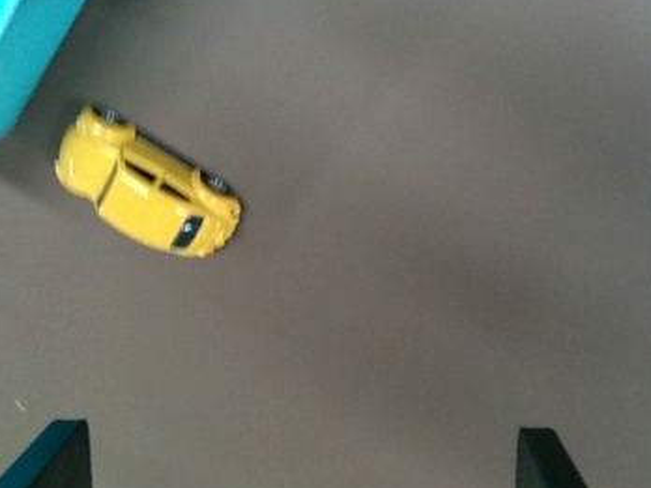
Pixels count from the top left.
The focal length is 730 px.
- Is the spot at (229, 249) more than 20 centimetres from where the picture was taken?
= Yes.
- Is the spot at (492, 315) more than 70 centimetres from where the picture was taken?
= No.
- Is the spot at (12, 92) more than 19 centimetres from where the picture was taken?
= Yes.
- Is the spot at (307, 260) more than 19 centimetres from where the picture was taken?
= Yes.
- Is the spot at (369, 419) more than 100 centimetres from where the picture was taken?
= No.
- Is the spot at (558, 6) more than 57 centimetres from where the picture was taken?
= No.
